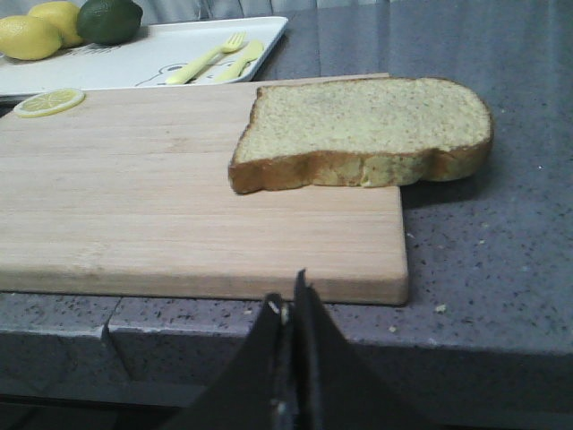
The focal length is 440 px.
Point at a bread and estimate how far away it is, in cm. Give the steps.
Pixel: (358, 125)
Endpoints: (240, 139), (492, 126)
Apparent span = sqrt((492 - 240)^2 + (139 - 126)^2) = 252 px
Actual span: about 13.8 cm
Distance from the camera = focal length * actual span / apparent span = 440 * 13.8 / 252 = 24.1 cm
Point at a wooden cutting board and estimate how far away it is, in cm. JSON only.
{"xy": [162, 206], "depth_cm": 23.7}
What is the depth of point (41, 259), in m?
0.21
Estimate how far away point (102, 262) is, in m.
0.20
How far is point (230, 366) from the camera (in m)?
0.08
